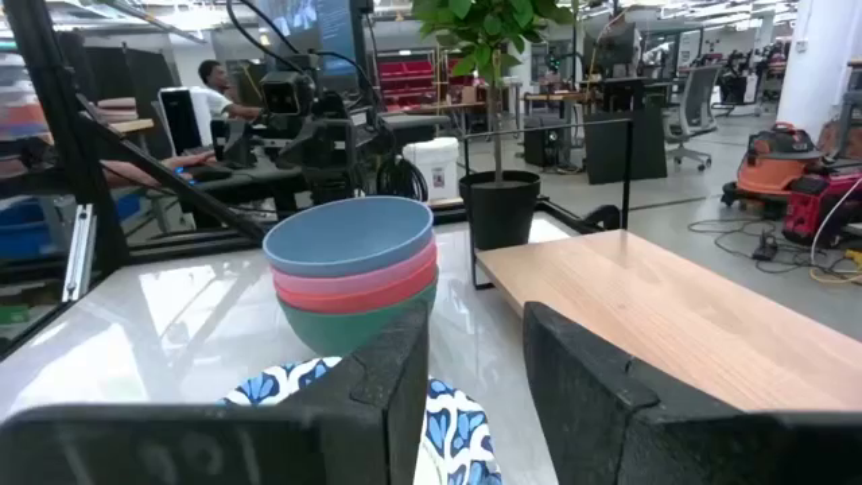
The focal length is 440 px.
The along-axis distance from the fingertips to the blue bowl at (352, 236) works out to 34 centimetres.
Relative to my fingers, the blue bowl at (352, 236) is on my left.
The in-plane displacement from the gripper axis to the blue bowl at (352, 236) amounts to 10 centimetres to the left and 10 centimetres down.
